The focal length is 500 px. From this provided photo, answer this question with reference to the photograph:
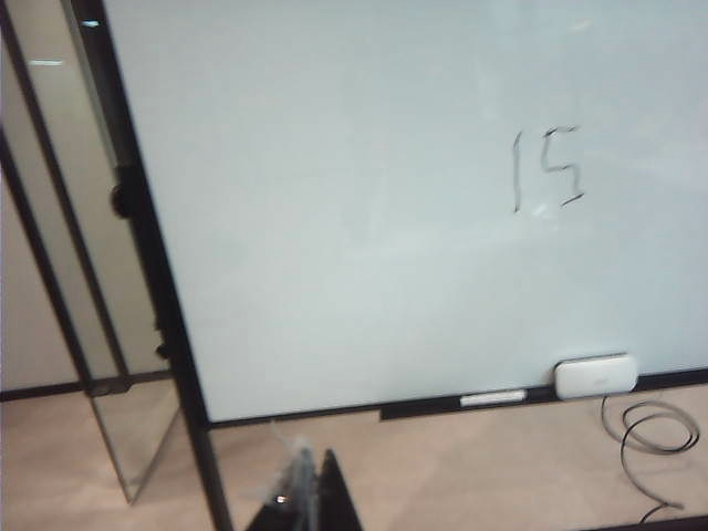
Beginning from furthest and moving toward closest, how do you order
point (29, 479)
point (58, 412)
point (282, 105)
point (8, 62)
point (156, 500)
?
point (58, 412) → point (29, 479) → point (156, 500) → point (8, 62) → point (282, 105)

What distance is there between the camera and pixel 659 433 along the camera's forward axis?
1682 millimetres

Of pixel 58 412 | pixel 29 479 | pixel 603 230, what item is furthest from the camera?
pixel 58 412

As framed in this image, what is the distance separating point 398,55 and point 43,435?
7.518 feet

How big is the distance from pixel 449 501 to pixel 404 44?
134.9cm

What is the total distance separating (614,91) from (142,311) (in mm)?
1429

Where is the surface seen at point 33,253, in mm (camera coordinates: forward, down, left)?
(1433, -37, 936)

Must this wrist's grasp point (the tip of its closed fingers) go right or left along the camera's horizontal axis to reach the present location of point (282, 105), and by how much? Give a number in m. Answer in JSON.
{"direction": "left", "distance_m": 0.104}

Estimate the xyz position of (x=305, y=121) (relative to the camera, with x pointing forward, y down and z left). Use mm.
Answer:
(714, -207, 82)

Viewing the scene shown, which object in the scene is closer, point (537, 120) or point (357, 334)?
point (537, 120)

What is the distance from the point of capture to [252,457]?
6.027 ft

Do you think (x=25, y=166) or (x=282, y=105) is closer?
(x=282, y=105)

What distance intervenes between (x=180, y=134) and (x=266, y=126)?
0.402 ft

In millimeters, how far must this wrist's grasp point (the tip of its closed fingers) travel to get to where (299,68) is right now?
676

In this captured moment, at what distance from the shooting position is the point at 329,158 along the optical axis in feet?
2.404

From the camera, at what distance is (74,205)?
1.444 m

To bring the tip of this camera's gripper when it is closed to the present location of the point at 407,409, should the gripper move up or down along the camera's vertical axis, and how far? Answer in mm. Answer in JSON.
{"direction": "down", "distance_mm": 209}

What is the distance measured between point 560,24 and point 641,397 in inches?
64.22

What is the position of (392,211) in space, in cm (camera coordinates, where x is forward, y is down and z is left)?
(76.0, -8.4, -4.3)

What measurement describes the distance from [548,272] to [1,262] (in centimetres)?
236.8

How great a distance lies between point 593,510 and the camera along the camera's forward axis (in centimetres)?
143.9

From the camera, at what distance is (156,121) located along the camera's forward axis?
0.713m

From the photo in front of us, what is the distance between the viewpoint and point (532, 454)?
167.4 centimetres

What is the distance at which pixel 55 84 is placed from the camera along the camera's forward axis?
132.5 centimetres

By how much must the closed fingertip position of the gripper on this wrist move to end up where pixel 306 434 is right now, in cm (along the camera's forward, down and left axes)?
(183.8, 60.5, 20.8)

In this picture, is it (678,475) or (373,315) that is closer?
(373,315)

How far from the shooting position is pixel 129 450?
5.876 feet
